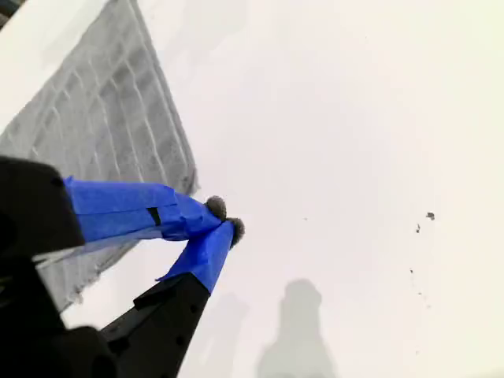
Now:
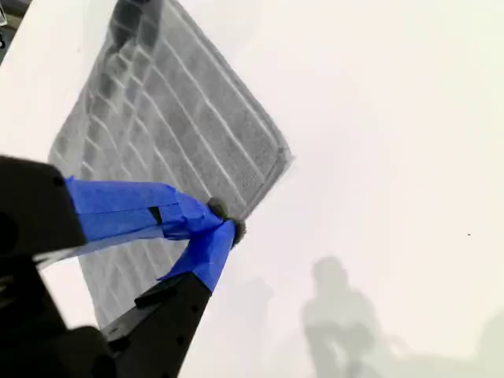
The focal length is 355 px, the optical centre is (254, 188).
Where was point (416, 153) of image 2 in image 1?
[290, 155]
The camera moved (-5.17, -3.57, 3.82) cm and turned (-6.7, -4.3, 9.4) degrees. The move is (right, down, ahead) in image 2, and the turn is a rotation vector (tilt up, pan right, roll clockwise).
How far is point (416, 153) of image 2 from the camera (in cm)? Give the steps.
Same point in image 1: (290, 155)
Lens distortion: small
Without the rotation = (290, 155) rotated by (6.7, 4.3, -9.4) degrees = (308, 104)
Parallax in x = 308 - 416 = -108 px
Pixels from centre = 308 - 254 = 54 px
Depth = (focal length · move right - pixels from centre · move ahead) / parallax = (355 · (-5.17) - 54 · 3.82) / (-108) = (-1835.35 - 206.28) / (-108) = -2041.63 / (-108) = 18.9 cm
